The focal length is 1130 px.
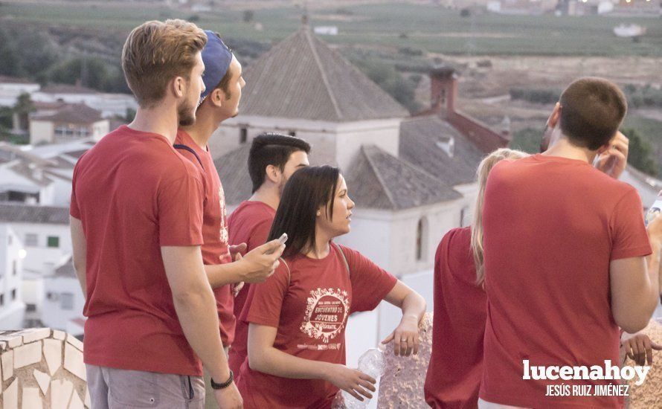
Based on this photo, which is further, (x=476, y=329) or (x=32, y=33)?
(x=32, y=33)

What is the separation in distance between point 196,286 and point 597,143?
0.97 m

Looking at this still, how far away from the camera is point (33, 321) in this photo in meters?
43.5

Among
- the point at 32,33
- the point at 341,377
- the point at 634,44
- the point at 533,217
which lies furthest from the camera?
the point at 32,33

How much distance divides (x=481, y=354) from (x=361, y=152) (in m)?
36.4

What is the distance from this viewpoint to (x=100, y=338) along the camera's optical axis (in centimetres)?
261

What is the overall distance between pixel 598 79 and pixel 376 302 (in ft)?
3.44

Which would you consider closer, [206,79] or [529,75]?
[206,79]

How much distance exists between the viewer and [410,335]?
324 centimetres

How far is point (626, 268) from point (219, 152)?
37.3 meters

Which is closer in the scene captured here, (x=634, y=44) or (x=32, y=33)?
(x=634, y=44)

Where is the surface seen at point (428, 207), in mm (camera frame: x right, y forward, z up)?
(3279, 37844, -112)

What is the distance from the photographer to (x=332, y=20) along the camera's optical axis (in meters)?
72.1

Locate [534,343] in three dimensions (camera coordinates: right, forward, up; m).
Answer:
(0.46, 2.53, -0.31)

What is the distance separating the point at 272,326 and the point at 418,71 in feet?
207

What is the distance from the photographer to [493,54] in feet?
217

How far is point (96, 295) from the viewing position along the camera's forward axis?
2.61 m

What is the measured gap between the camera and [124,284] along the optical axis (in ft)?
8.55

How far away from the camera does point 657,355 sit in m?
3.29

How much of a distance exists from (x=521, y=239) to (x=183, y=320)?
0.79 meters

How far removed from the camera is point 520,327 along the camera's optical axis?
8.35 ft

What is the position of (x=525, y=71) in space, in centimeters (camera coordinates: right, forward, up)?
(1101, 6391, 752)

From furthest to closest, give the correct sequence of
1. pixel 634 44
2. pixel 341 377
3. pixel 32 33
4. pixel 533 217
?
pixel 32 33 > pixel 634 44 > pixel 341 377 > pixel 533 217
